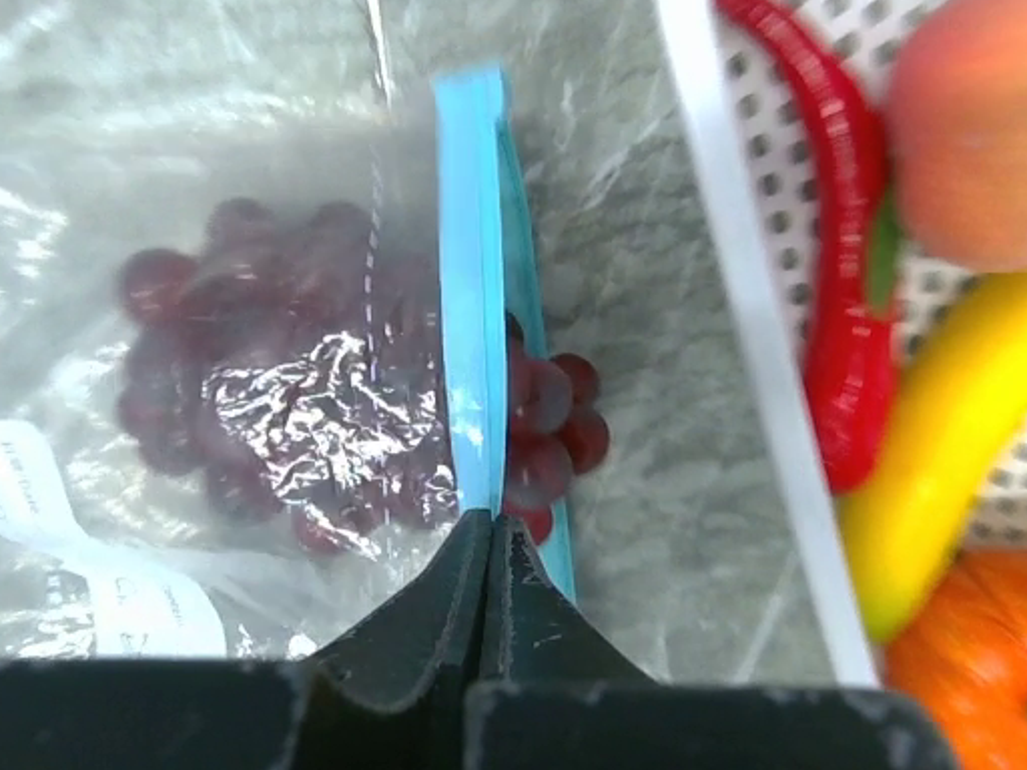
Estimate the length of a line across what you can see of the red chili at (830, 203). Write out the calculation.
Actual span ~ 12.5 cm
Edges: (785, 6), (883, 432)
Span in pixels = sqrt((883 - 785)**2 + (432 - 6)**2) = 437 px
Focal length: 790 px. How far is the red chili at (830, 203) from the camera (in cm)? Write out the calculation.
Distance = focal length * actual span / span in pixels = 790 * 12.5 / 437 = 22.6 cm
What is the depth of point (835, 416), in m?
0.234
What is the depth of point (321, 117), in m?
0.231
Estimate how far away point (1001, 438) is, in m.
0.232
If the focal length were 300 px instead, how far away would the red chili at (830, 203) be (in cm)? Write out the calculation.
Distance = focal length * actual span / span in pixels = 300 * 12.5 / 437 = 8.6 cm
